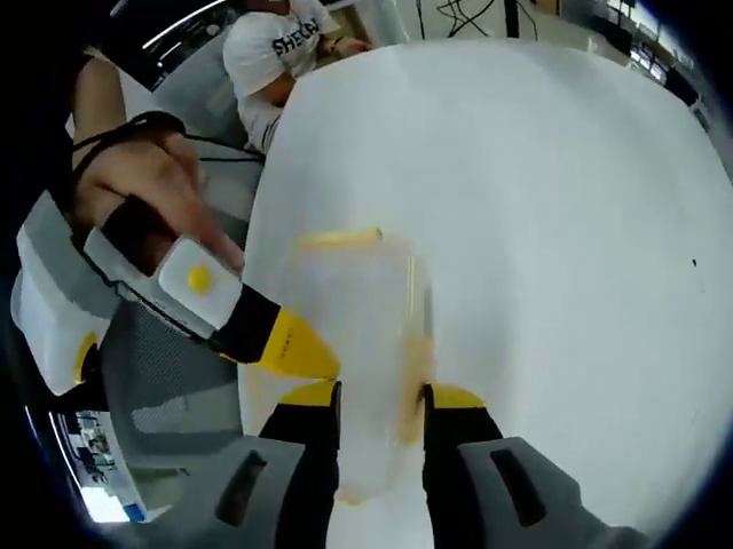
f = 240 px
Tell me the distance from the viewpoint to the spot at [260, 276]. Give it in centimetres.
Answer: 26.3 centimetres
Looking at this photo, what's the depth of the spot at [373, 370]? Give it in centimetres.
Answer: 19.9 centimetres
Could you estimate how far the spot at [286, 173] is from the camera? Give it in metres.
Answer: 0.291 metres
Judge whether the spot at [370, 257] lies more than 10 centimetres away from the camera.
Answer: yes
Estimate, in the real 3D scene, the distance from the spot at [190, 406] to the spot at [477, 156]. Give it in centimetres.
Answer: 43.8 centimetres
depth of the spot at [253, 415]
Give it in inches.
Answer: 9.0 inches
